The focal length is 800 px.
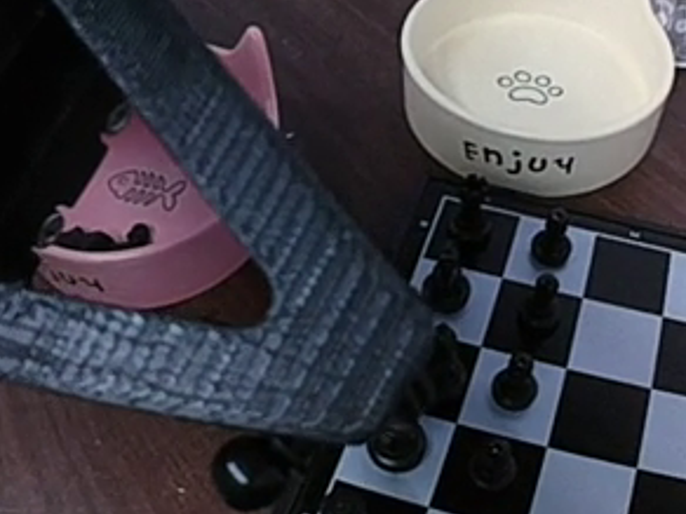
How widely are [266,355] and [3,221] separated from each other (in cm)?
5.2

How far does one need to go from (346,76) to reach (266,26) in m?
0.063

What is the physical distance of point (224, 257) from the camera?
314 millimetres

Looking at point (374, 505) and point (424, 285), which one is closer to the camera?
point (374, 505)

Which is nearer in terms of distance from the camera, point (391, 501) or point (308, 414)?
point (308, 414)

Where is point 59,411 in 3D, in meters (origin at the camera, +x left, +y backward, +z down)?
(0.109, -0.294, 0.062)

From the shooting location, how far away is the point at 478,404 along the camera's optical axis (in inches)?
10.57

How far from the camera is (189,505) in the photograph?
27.0 centimetres

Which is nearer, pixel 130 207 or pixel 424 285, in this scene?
pixel 424 285

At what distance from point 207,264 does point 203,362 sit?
0.237 metres

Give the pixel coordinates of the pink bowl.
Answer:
(245, 80)

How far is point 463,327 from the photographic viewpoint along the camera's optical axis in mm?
287

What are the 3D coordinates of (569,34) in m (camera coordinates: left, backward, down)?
(-0.117, -0.389, -0.114)

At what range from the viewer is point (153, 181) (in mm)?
348

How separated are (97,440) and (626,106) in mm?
272

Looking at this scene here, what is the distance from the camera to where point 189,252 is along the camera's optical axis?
11.69 inches

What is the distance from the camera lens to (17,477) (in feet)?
0.912

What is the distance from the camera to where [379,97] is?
0.386 m
